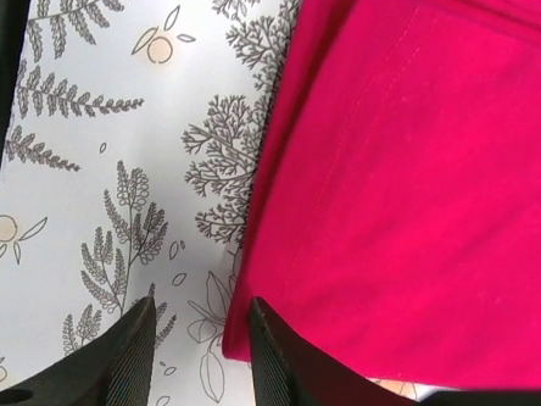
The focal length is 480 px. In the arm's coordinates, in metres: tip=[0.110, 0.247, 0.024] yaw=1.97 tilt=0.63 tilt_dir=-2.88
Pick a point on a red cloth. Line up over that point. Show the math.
Red cloth: pixel (419, 239)
Where the gripper would land: (197, 292)
Error right in the picture ≈ 0.074 m
Error up in the picture ≈ 0.018 m
Picture right, in the arm's axes = (cos(yaw), sin(yaw)) = (cos(1.97), sin(1.97)) = (-0.389, 0.921)
Picture up, in the arm's axes = (-sin(yaw), cos(yaw)) = (-0.921, -0.389)
Move = error right × picture right + error up × picture up = 0.074 × (-0.389, 0.921) + 0.018 × (-0.921, -0.389) = (-0.045, 0.061) m
New position = tip + move = (0.110, 0.247) + (-0.045, 0.061) = (0.065, 0.308) m
Distance to move = √((-0.045)² + 0.061²) = 0.076 m
Lined up already (within 0.02 m)? 0.076 ≥ 0.02, so no
